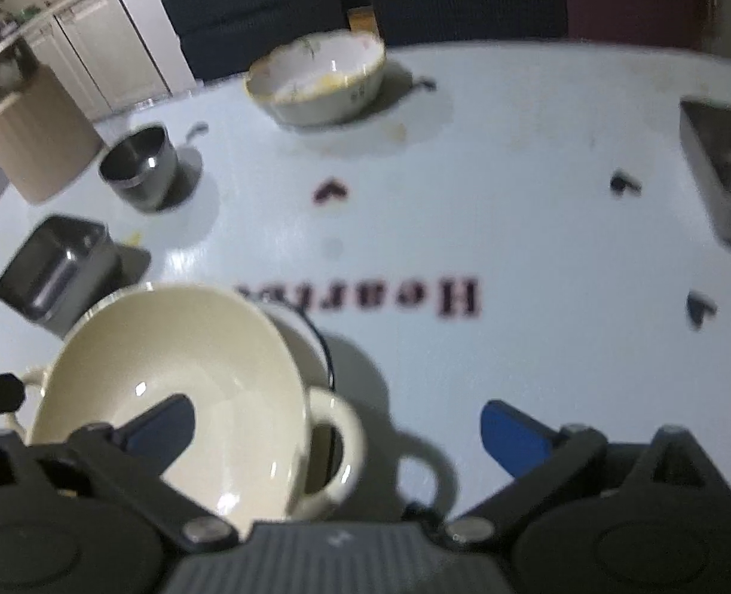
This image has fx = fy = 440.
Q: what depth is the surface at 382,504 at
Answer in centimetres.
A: 20.9
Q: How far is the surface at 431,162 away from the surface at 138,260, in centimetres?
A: 26.2
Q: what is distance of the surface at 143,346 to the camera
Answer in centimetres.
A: 24.5
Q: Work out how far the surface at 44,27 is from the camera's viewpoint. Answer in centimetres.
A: 157.8
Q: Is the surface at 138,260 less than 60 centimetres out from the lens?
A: yes
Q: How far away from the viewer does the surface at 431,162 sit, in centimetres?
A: 34.2
